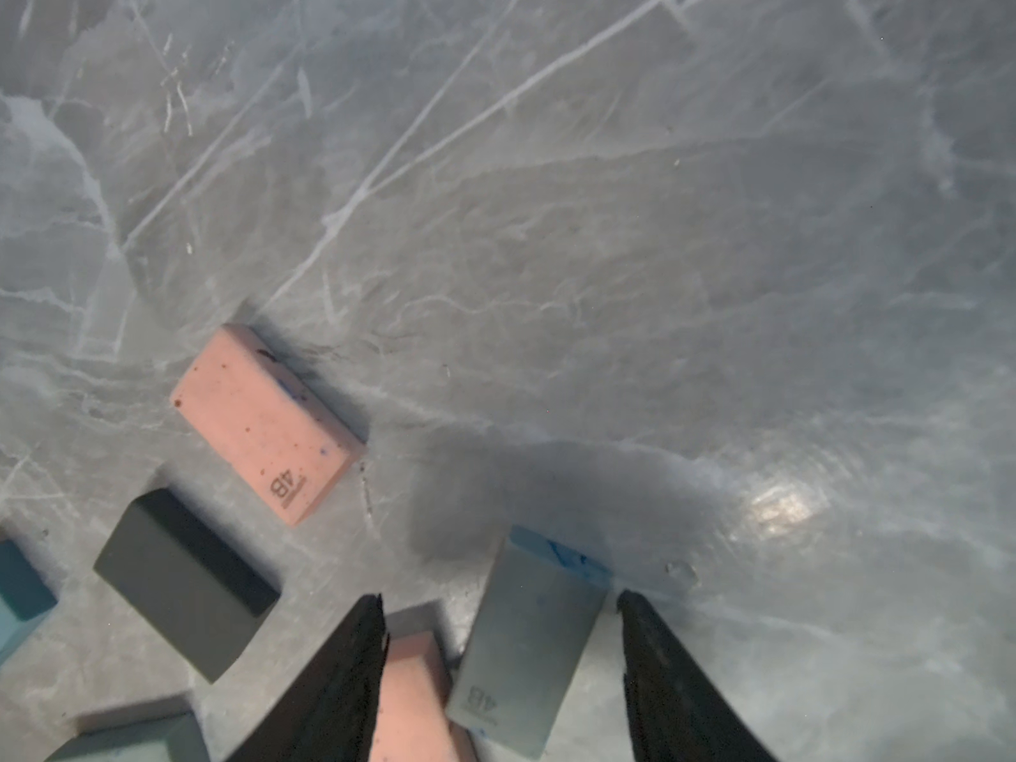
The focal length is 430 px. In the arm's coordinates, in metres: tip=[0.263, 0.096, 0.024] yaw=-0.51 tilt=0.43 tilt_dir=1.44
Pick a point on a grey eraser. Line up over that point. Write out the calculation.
Grey eraser: pixel (526, 650)
Going straight down, the gripper lands at: (508, 604)
Gap right in the picture ≈ 0.004 m
Gap up in the picture ≈ -0.010 m
Picture right, in the arm's axes = (cos(yaw), sin(yaw)) = (cos(-0.51), sin(-0.51)) = (0.873, -0.488)
Picture up, in the arm's axes = (-sin(yaw), cos(yaw)) = (0.488, 0.873)
Move = gap right × picture right + gap up × picture up = 0.004 × (0.873, -0.488) + (-0.010) × (0.488, 0.873) = (-0.001, -0.011) m
New position = tip + move = (0.263, 0.096) + (-0.001, -0.011) = (0.262, 0.085) m
Distance to move = √((-0.001)² + (-0.011)²) = 0.011 m
Already lined up (within 0.02 m)? 0.011 < 0.02, so yes
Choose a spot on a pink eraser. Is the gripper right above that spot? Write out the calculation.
Pink eraser: pixel (414, 698)
Going straight down, the gripper lands at: (508, 604)
Gap right in the picture ≈ -0.023 m
Gap up in the picture ≈ -0.024 m
Picture right, in the arm's axes = (cos(yaw), sin(yaw)) = (cos(-0.51), sin(-0.51)) = (0.873, -0.488)
Picture up, in the arm's axes = (-sin(yaw), cos(yaw)) = (0.488, 0.873)
Move = gap right × picture right + gap up × picture up = -0.023 × (0.873, -0.488) + (-0.024) × (0.488, 0.873) = (-0.032, -0.010) m
New position = tip + move = (0.263, 0.096) + (-0.032, -0.010) = (0.231, 0.086) m
Distance to move = √((-0.032)² + (-0.010)²) = 0.034 m
Lined up (within 0.02 m)? 0.034 ≥ 0.02, so no
